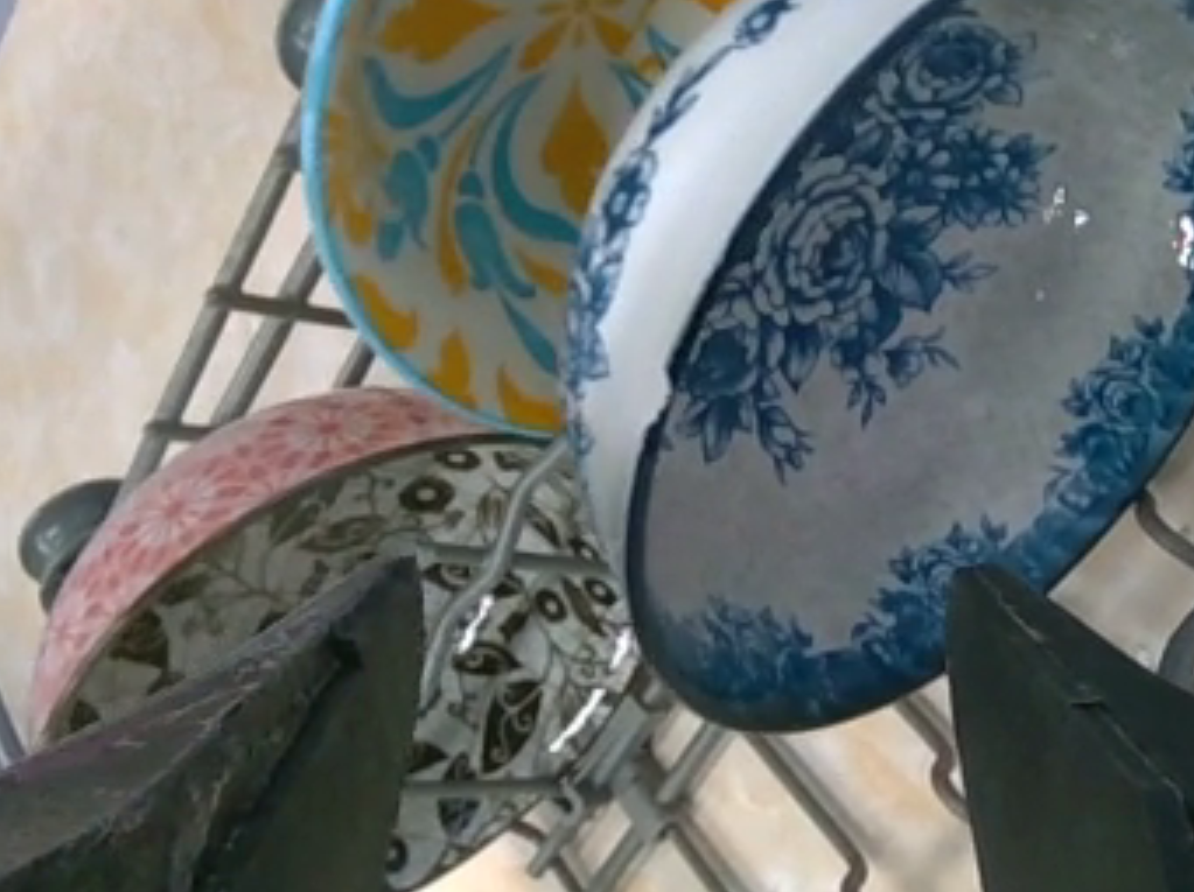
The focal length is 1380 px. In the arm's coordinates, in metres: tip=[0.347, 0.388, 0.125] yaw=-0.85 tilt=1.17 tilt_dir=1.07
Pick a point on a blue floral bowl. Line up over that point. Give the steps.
Blue floral bowl: at (936, 229)
Spot straight below the gripper: (686, 593)
Offset right in the image ~ -0.009 m (measured in the arm's xy plane; from this camera angle, the point appears right of the landing spot)
Offset up in the image ~ 0.060 m
Image right, in the arm's axes = (cos(yaw), sin(yaw)) = (cos(-0.85), sin(-0.85)) = (0.660, -0.751)
Image up, in the arm's axes = (-sin(yaw), cos(yaw)) = (0.751, 0.660)
Move = offset right * image right + offset up * image up = -0.009 * (0.660, -0.751) + 0.060 * (0.751, 0.660) = (0.039, 0.046) m
Target = tip + move = (0.347, 0.388) + (0.039, 0.046) = (0.386, 0.434) m
Length of the move = sqrt(0.039**2 + 0.046**2) = 0.060 m
Lined up to begin with (within 0.02 m)? 0.060 >= 0.02, so no
